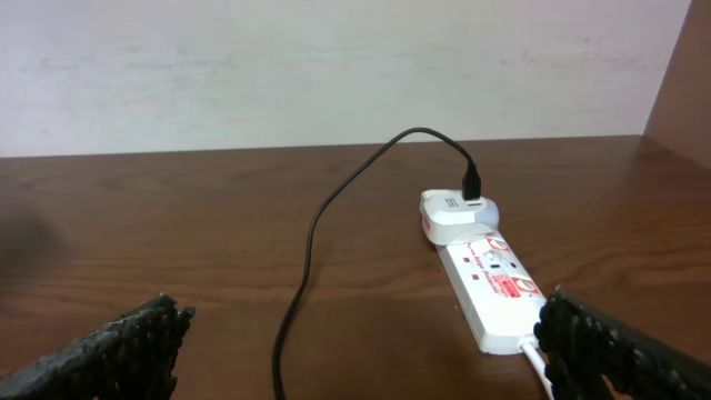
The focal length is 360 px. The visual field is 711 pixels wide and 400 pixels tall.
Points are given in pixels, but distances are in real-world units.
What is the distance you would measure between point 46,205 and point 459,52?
0.629 m

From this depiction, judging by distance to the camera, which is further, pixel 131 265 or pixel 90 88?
pixel 90 88

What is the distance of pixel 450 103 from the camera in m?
0.598

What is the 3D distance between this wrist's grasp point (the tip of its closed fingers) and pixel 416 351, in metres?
0.204

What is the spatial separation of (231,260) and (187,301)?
2.39 inches

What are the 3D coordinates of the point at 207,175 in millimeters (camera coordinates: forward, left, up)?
(543, 219, 35)

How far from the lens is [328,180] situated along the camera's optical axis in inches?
20.24

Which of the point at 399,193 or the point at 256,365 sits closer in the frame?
the point at 256,365

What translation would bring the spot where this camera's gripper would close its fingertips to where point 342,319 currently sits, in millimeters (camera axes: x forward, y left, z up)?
(210, 8, -68)

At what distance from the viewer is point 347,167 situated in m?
0.550

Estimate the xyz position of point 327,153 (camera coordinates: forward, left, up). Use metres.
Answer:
(0.593, 0.041, 0.073)

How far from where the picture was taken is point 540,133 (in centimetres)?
63.5

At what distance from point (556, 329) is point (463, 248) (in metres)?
0.265

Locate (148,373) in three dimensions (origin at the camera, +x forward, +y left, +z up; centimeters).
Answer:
(8.2, 4.7, -4.0)

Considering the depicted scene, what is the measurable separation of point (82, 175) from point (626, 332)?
0.682m

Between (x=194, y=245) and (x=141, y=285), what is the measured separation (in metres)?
0.067

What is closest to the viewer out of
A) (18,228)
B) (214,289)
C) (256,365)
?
(256,365)

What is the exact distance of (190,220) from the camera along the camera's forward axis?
43.9 centimetres

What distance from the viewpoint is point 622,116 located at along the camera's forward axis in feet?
2.054

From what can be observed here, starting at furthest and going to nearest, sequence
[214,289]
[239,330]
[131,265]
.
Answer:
[131,265] → [214,289] → [239,330]

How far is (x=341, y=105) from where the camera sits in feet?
1.926

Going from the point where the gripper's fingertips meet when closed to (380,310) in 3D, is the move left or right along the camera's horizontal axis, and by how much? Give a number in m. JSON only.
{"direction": "right", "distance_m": 0.025}

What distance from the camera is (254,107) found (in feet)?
1.898

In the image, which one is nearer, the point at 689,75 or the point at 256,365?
the point at 256,365

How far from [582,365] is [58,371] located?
0.099 m

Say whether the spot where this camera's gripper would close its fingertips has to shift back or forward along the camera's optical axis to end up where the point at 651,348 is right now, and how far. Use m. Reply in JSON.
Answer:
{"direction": "back", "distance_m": 0.032}

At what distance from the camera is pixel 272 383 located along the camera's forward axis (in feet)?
0.842
